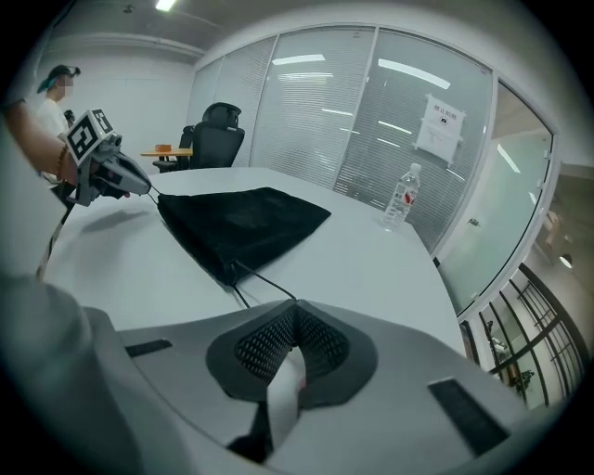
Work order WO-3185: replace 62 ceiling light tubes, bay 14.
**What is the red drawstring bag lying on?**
The bag is black; it's on a white table.

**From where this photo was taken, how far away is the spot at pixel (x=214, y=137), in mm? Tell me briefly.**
Estimated at 721 millimetres.

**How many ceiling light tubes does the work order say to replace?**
The work order says to replace 62 ceiling light tubes.

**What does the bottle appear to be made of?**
Clear plastic

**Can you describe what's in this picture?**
A wide-angle view of an office shows a dark drawstring pouch and a bottle on a table, a gripper device held at the left, and glass partitions with blinds behind.

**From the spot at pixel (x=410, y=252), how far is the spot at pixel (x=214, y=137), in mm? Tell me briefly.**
Around 1163 millimetres, point to point.

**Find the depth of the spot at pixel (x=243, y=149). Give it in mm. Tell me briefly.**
It's 1524 millimetres away.

